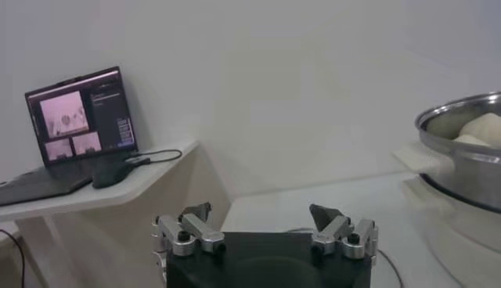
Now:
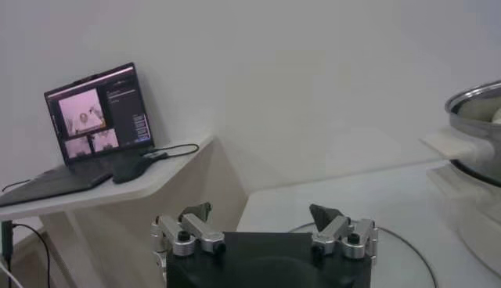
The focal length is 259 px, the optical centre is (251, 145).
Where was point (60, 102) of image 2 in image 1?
[41, 103]
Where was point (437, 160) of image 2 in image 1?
[413, 171]
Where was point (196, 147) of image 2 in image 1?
[179, 153]
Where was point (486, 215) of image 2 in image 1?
[449, 226]
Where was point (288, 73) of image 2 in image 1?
[272, 83]
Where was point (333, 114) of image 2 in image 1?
[316, 124]
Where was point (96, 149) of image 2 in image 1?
[78, 152]
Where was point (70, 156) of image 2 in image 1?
[51, 158]
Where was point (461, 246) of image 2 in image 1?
[429, 255]
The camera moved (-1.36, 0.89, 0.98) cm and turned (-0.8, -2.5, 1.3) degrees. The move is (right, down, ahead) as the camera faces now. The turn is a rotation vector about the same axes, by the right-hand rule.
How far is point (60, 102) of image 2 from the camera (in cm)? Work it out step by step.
In image 1: (41, 103)
Lens distortion: small
Without the rotation = (41, 103) rotated by (0.8, 2.5, -1.3) degrees = (58, 105)
Parallax in y = 105 − 102 = 3 px, too small to triangulate
Depth by eye ≈ 82.6 cm
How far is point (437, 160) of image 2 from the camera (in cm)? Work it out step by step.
In image 1: (413, 171)
Lens distortion: small
Without the rotation = (413, 171) rotated by (0.8, 2.5, -1.3) degrees = (429, 164)
Parallax in x = 429 − 437 = -8 px, too small to triangulate
Depth by eye ≈ 65.6 cm
